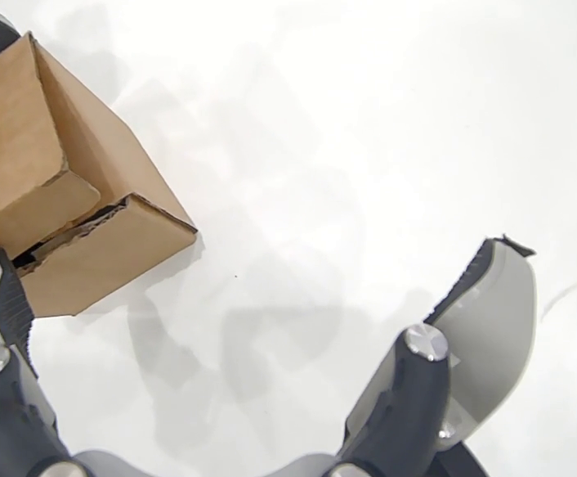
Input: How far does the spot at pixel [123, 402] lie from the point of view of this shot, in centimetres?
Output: 19 centimeters.
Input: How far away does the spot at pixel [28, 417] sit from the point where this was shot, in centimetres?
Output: 6 centimeters.
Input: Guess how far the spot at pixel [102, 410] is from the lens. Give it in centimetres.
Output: 19 centimeters.
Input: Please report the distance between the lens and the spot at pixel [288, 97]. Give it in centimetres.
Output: 20 centimeters.
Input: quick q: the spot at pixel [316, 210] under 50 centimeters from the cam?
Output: Yep.
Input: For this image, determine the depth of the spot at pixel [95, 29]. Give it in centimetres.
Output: 21 centimeters.
